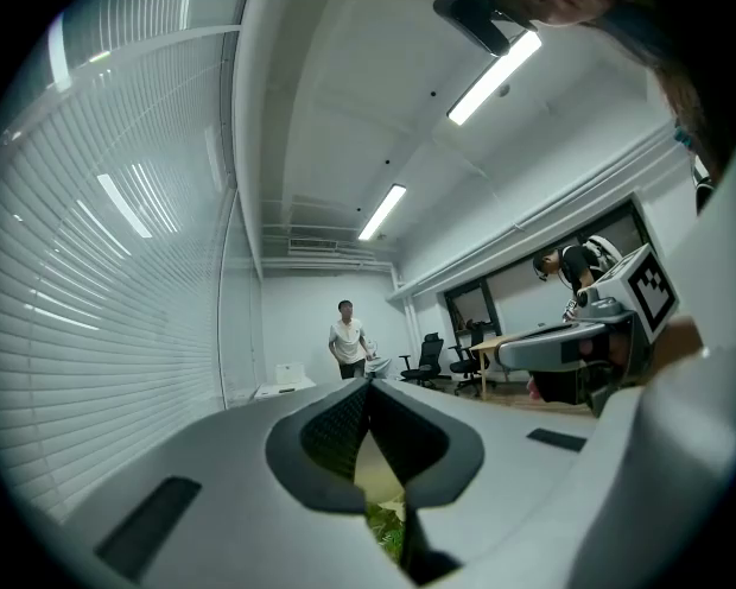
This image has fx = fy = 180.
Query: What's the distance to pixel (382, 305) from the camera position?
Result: Pixel (382, 305) sits about 4.28 metres away.
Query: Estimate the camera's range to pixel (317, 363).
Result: Its depth is about 3.24 metres.
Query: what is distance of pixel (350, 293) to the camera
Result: I'd say 3.99 metres.
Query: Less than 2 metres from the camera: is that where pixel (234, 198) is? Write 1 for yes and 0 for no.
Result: 1
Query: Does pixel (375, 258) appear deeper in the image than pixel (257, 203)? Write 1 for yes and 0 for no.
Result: 1
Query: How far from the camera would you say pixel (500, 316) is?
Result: Pixel (500, 316) sits about 2.68 metres away.
